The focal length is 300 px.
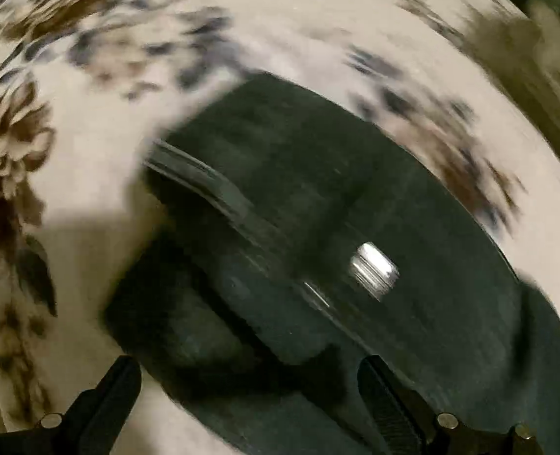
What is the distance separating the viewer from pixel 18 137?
0.172 m

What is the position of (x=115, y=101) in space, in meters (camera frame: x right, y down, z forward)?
(-0.117, -0.098, 0.186)

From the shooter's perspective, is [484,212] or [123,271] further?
[484,212]

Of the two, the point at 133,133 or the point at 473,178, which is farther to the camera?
the point at 473,178

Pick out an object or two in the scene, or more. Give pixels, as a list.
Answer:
- silver button (375, 268)

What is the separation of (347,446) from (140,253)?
18.1cm

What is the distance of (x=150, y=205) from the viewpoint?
173 mm

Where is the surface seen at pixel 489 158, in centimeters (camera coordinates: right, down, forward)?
(20.4, -7.4, 23.7)

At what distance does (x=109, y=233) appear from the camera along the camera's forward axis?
16.8cm

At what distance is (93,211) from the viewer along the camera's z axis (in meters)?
0.168

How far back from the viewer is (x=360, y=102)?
0.729 ft

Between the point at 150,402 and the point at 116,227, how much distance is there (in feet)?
0.383

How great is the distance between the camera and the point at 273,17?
23.6 centimetres

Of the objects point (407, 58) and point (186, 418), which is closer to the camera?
point (186, 418)

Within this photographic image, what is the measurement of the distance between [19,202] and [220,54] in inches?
7.65

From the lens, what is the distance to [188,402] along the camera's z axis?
6.16 inches

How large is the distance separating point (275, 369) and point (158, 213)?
11.7 centimetres

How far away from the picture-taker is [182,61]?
0.204 meters
